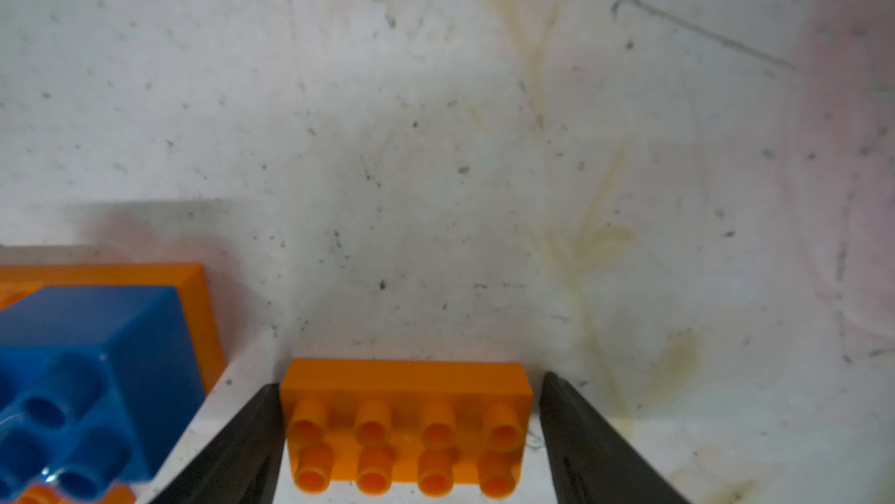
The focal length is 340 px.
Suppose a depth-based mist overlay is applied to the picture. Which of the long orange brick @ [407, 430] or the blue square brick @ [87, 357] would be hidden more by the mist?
The long orange brick
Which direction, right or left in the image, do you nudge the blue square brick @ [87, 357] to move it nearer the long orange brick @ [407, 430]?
Right
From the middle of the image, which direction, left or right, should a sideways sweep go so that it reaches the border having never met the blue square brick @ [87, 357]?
Right
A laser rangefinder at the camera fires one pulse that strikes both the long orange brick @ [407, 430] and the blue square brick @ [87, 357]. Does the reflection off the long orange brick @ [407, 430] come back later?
Yes
